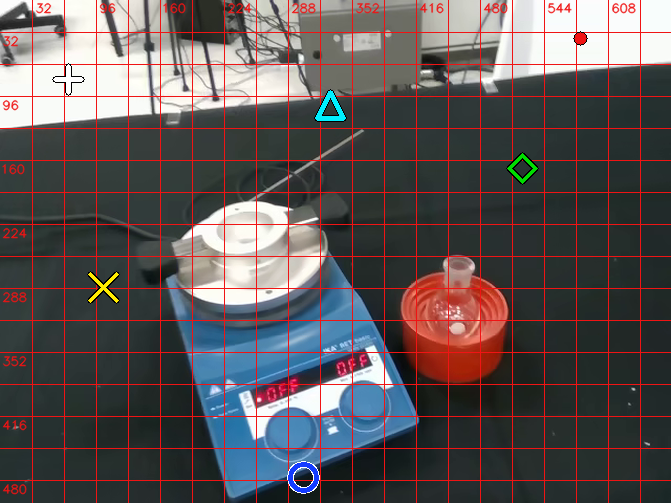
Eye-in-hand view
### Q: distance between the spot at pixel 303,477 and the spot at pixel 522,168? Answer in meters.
Close to 0.508 metres.

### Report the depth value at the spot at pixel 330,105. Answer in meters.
About 0.998 metres.

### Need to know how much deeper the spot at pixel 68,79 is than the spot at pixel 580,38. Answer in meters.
By about 1.023 metres.

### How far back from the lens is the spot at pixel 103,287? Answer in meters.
0.697 metres or so.

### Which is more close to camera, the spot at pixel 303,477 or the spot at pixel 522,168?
the spot at pixel 303,477

